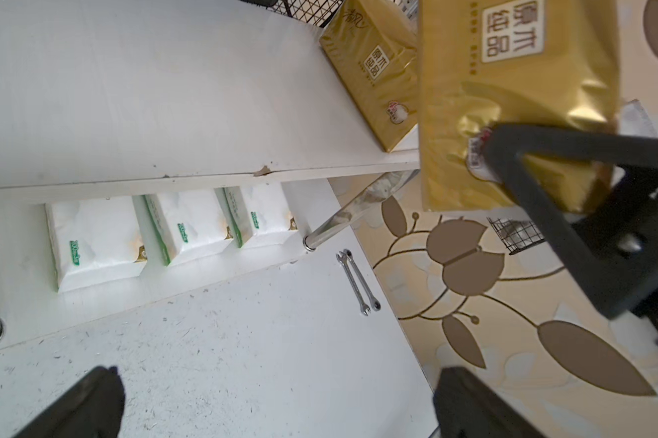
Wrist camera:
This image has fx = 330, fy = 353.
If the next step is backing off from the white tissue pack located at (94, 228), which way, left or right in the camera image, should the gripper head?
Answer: right
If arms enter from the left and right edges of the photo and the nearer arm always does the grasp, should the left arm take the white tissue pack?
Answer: yes
